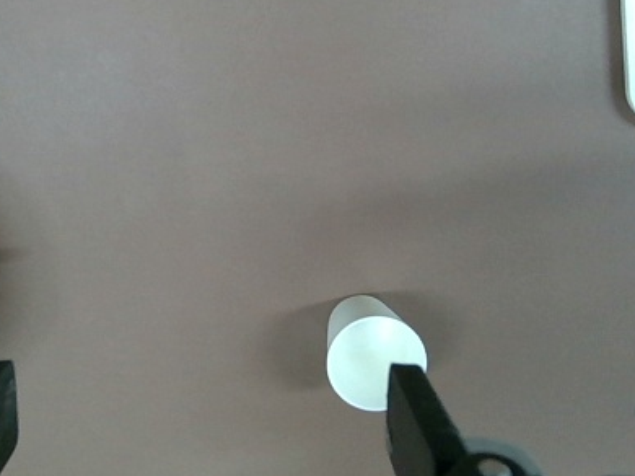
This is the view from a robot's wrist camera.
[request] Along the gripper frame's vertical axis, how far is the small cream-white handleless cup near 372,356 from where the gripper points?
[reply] Move the gripper 11.6 centimeters down.
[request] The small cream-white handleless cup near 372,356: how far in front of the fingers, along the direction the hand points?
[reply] About 30.8 centimeters, forward only.
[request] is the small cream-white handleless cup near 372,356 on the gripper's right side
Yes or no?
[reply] Yes.
